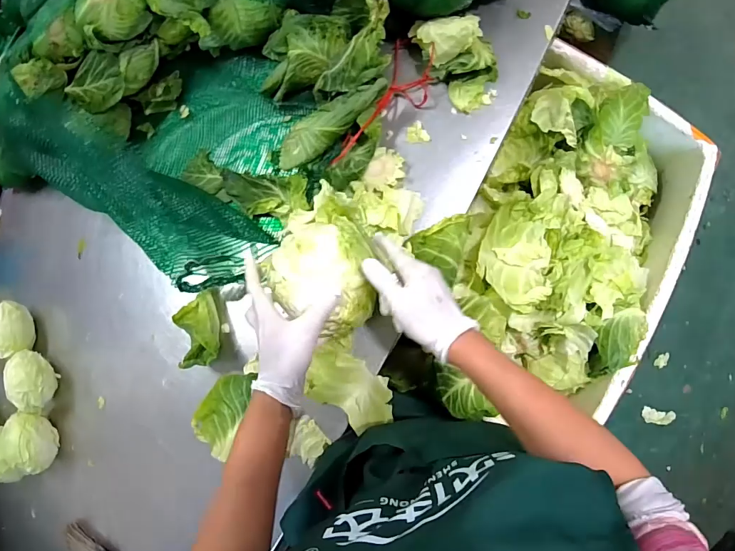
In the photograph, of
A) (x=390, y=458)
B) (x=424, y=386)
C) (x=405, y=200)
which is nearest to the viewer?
(x=390, y=458)

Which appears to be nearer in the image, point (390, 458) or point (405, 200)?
point (390, 458)

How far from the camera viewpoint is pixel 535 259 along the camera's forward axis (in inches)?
24.27

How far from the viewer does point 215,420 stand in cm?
56.2

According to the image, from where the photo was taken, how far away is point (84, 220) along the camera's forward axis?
0.70m

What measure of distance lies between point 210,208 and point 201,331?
172 mm

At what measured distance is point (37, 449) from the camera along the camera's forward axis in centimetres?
56.9

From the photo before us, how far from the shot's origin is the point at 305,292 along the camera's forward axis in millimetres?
459

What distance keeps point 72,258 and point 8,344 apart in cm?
21.4

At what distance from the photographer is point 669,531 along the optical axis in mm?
209

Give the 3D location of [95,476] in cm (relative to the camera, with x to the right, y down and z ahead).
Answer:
(-50.2, 36.4, 62.8)

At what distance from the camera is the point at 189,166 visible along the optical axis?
2.115 ft

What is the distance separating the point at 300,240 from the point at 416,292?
138 millimetres

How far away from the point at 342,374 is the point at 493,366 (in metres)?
0.24

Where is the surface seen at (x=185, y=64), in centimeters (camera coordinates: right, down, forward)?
(-33.5, -40.4, 70.4)

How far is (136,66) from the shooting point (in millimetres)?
619

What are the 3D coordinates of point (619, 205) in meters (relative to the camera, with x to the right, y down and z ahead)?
(0.472, -0.138, 0.718)

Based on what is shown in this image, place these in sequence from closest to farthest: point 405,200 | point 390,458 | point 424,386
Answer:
point 390,458 → point 405,200 → point 424,386

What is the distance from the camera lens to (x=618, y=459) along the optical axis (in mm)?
294

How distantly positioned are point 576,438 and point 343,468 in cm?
23.6

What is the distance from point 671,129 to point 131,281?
1015mm

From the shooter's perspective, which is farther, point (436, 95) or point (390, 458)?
point (436, 95)
